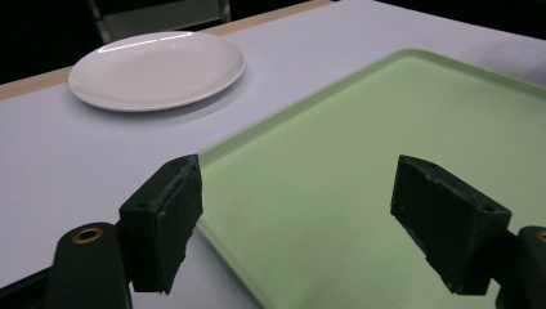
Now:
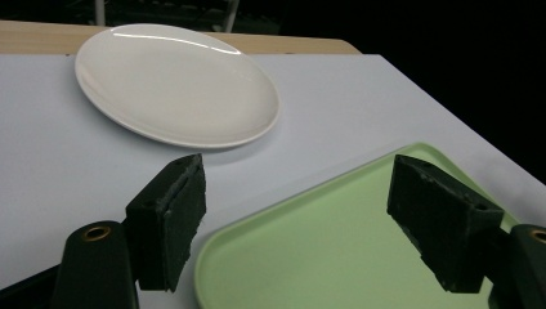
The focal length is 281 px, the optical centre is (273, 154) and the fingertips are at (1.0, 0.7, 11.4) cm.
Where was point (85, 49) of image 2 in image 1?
[76, 69]
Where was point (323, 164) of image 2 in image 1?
[300, 93]
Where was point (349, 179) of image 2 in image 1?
[324, 96]
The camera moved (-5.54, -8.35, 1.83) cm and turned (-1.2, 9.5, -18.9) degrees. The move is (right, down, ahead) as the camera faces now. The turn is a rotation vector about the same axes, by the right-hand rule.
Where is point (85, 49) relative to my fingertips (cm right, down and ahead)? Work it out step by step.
In image 1: (76, 69)
Lens distortion: small
Corrected for the turn = (76, 69) rotated by (1.2, -9.5, 18.9) degrees = (43, -26)
Shift in y = -26 - 49 = -75 px
Pixels from centre = -26 - 154 = -180 px
Depth = (focal length * move down - pixels from centre * move ahead) / shift = (281 * (-8.35) - (-180) * 1.83) / (-75) = (-2346.35 - (-329.4)) / (-75) = -2016.95 / (-75) = 26.9 cm
Right of the camera ~ -18.2 cm
Down from the camera ~ -10.2 cm
Offset = (right, down, depth) - fingertips = (-18.2, -10.2, 26.9) - (1.0, 0.7, 11.4) = (-19.2, -10.9, 15.5) cm
If I closed now, would that point be between the fingertips? no
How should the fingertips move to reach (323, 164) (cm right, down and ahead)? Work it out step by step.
In image 1: (300, 93)
Lens distortion: small
Corrected for the turn = (300, 93) rotated by (1.2, -9.5, 18.9) degrees = (273, 92)
Shift in y = 92 - 164 = -72 px
Pixels from centre = 92 - 154 = -62 px
Depth = (focal length * move down - pixels from centre * move ahead) / shift = (281 * (-8.35) - (-62) * 1.83) / (-72) = (-2346.35 - (-113.46)) / (-72) = -2232.89 / (-72) = 31.0 cm
Right of the camera = (x - centre x) * depth / focal length = (323 - 273) * 31.0 / 281 = 5.5 cm
Down from the camera = (y - centre y) * depth / focal length = (164 - 154) * 31.0 / 281 = 1.1 cm
Offset = (right, down, depth) - fingertips = (5.5, 1.1, 31.0) - (1.0, 0.7, 11.4) = (4.5, 0.4, 19.6) cm
If I closed now, would that point be between the fingertips? no
